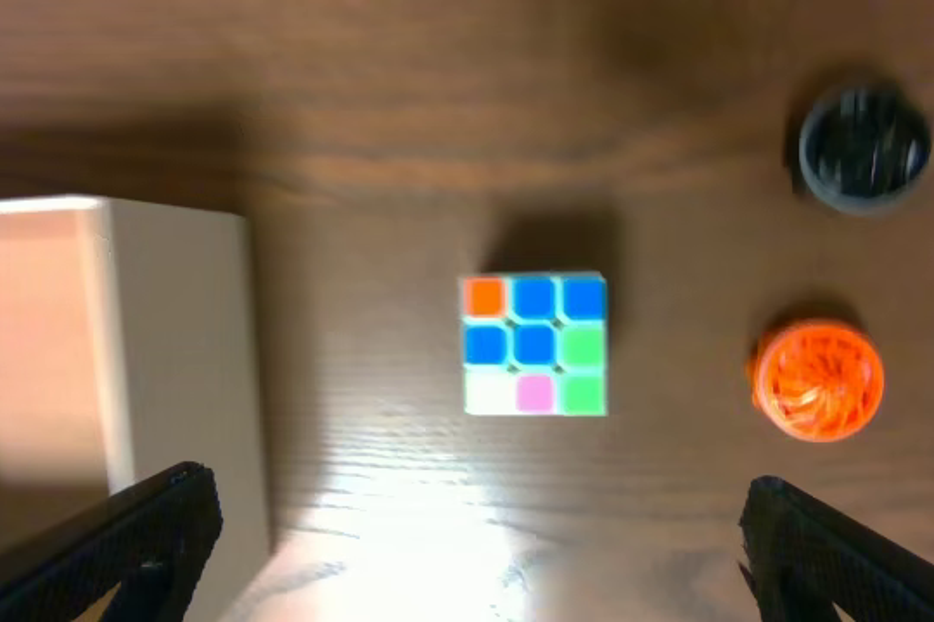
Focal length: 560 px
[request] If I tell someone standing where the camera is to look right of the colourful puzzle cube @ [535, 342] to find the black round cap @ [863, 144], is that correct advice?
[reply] Yes
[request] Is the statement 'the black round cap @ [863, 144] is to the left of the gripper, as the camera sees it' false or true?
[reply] False
